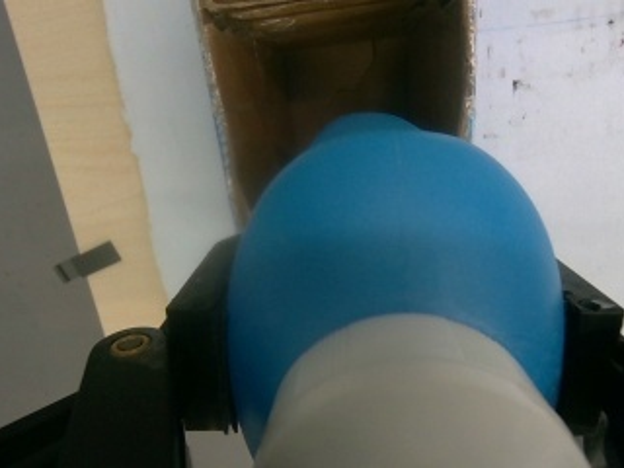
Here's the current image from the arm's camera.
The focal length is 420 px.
Q: Given 14 cm, is the bottle at (x=396, y=283) nearer the camera than that?
A: yes
Q: What distance is point (x=338, y=51) from the camera at? A rough figure will do. Reply in plain English.
A: It's about 31 cm away.
Q: Calculate the distance from point (x=589, y=151) to the bottle at (x=396, y=283). A rough figure will do. Reply in plain English.
A: The distance is about 33 cm.
Q: For this image, determine the depth of point (x=472, y=39). A rough figure will do. Reply in plain English.
A: Close to 15 cm.
Q: what is distance of point (x=379, y=266) to the camera
A rough figure will do. Reply in plain English.
A: That's 7 cm.
Q: Tell me the distance from the camera to point (x=156, y=55). A rough figure will do. Reply in plain English.
A: Looks like 33 cm.
Q: Quick sanity check: point (x=236, y=334) more than 5.1 cm out from the camera?
A: yes
Q: Which of these two is further from the camera: point (x=589, y=151), point (x=299, y=22)? Reply in plain English.
A: It's point (x=589, y=151).
